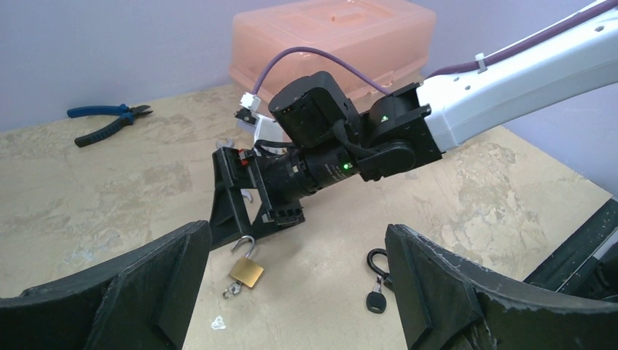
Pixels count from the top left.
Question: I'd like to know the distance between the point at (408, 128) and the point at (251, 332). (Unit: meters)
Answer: 0.297 meters.

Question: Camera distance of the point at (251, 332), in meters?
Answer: 0.376 meters.

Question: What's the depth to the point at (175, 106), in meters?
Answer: 0.679 meters.

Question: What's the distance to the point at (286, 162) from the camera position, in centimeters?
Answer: 35.7 centimeters.

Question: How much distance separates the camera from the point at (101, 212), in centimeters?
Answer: 47.0 centimeters.

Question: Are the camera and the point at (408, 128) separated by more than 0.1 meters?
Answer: Yes.

